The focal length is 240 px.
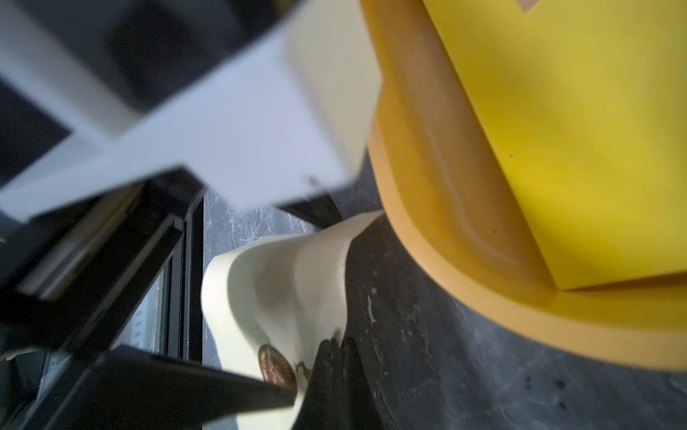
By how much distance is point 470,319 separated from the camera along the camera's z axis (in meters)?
0.11

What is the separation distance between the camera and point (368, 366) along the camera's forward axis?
0.436 ft

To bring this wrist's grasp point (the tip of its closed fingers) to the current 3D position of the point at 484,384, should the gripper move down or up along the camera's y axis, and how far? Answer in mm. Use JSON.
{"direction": "down", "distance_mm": 18}

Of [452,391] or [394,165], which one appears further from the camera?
[452,391]

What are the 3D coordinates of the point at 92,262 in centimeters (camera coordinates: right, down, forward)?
(-7.6, 1.4, 7.4)

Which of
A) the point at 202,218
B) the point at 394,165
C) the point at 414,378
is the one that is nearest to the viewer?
the point at 394,165

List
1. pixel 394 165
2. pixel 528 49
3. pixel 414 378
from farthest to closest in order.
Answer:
1. pixel 414 378
2. pixel 528 49
3. pixel 394 165

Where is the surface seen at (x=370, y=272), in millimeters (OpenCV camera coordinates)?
(20, 33, 143)

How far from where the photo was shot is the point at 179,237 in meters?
0.10

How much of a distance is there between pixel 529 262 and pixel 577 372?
0.04 m

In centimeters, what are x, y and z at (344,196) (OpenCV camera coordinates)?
(0.5, -1.1, 16.5)

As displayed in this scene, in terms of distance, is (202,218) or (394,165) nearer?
(394,165)

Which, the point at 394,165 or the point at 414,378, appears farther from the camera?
the point at 414,378

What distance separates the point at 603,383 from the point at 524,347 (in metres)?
0.02

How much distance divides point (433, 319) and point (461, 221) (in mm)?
47

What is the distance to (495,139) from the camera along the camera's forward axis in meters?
0.11

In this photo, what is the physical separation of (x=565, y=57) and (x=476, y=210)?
0.06 meters

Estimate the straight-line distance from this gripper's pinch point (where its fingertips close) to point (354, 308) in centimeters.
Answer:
5.0

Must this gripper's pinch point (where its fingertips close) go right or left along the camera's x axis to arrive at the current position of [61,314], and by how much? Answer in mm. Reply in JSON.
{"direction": "left", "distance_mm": 79}

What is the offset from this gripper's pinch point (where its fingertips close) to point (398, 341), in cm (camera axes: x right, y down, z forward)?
(3.2, 1.2, 3.2)

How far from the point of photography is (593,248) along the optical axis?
0.08m

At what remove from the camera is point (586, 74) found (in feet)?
0.27

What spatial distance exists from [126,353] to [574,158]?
0.502 ft

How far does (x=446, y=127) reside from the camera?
0.13m

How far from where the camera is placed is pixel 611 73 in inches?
3.02

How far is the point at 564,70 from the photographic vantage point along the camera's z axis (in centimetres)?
8.7

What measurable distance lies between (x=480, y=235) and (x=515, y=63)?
0.07 meters
